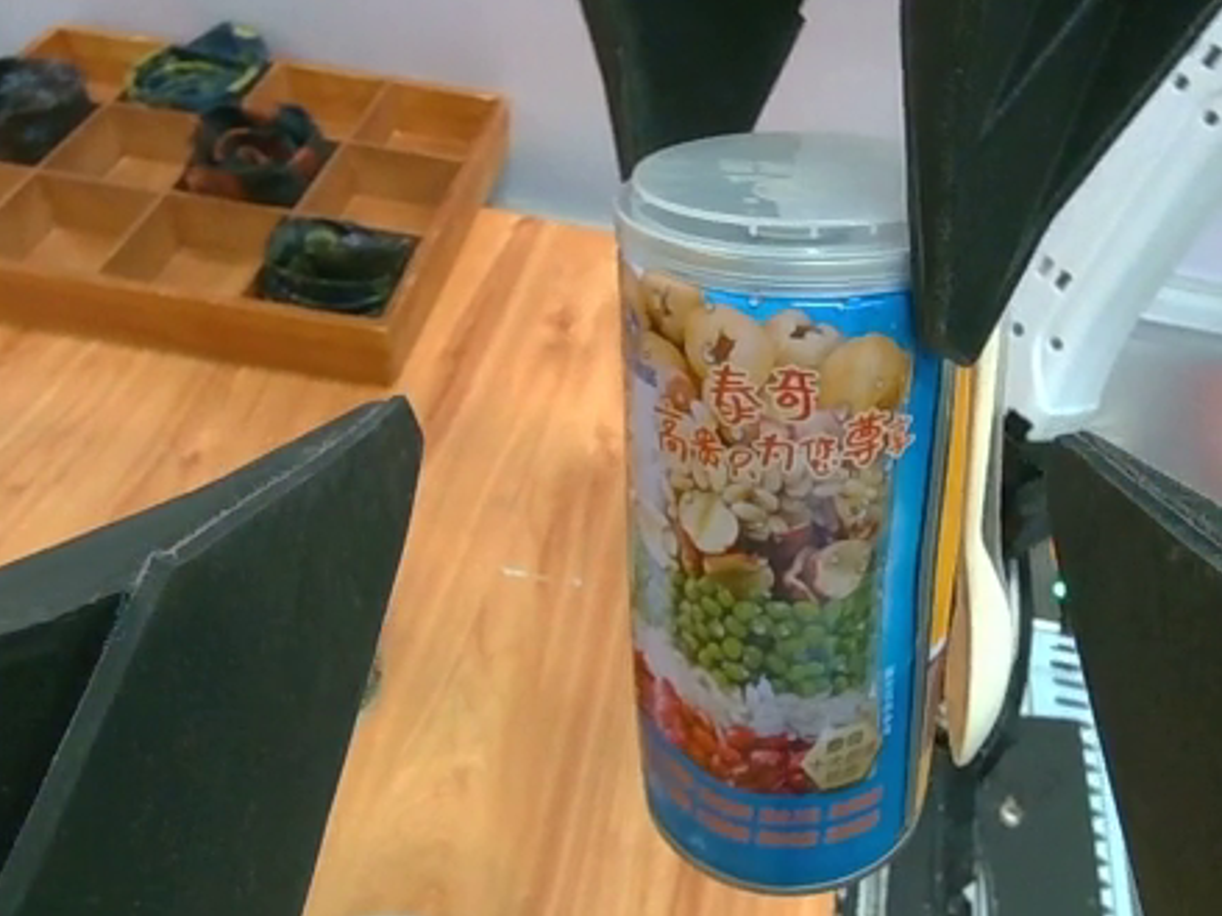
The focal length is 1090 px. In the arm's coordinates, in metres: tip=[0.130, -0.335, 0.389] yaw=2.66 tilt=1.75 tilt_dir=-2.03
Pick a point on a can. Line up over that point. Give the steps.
Can: at (780, 388)
Spot straight below the gripper: (677, 807)
Offset right in the picture: about 0.009 m
Offset up in the picture: about 0.024 m
Picture right, in the arm's axes = (cos(yaw), sin(yaw)) = (cos(2.66), sin(2.66)) = (-0.886, 0.463)
Picture up, in the arm's axes = (-sin(yaw), cos(yaw)) = (-0.463, -0.886)
Move = offset right * picture right + offset up * picture up = 0.009 * (-0.886, 0.463) + 0.024 * (-0.463, -0.886) = (-0.019, -0.017) m
New position = tip + move = (0.130, -0.335) + (-0.019, -0.017) = (0.111, -0.352) m
Distance to move = sqrt((-0.019)^2 + (-0.017)^2) = 0.025 m
Lined up before moving (within 0.02 m)? 0.025 >= 0.02, so no
